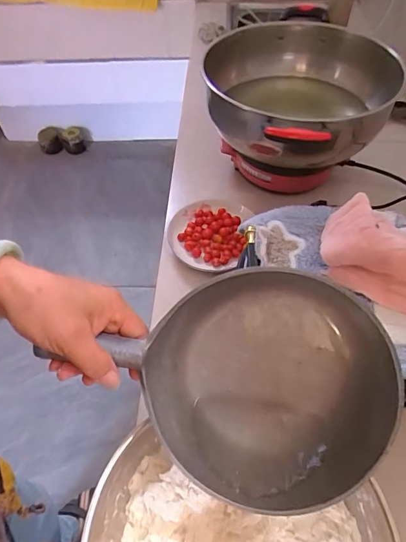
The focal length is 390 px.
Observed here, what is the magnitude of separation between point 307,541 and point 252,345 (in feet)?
0.820

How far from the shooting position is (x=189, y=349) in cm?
38.9

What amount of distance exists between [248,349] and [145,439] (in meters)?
0.181

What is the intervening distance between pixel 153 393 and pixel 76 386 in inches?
39.75

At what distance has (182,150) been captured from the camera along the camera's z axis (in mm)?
823

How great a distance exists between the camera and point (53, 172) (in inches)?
73.93

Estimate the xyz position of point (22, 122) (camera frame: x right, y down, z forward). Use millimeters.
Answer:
(-862, -709, 1842)

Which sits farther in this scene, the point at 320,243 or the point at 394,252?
the point at 320,243

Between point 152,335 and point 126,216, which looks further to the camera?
point 126,216

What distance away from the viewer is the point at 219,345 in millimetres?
397

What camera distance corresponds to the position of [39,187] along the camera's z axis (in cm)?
190.0

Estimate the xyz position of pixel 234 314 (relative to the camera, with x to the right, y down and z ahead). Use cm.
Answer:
(3.2, 4.4, 39.1)

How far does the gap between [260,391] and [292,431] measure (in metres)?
0.047

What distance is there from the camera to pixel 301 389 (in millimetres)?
383

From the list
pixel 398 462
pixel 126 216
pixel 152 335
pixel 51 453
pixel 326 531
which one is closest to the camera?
pixel 152 335

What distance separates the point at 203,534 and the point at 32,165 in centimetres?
189.4

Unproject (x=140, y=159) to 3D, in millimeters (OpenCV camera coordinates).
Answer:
(-309, -552, 1902)

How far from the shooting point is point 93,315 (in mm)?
319

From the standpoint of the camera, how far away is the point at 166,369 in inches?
14.31

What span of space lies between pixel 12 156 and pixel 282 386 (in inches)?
78.39

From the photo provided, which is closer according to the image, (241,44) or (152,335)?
(152,335)

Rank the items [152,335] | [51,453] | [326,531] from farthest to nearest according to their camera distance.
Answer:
[51,453] → [326,531] → [152,335]

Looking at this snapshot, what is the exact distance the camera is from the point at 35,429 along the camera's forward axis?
3.937ft
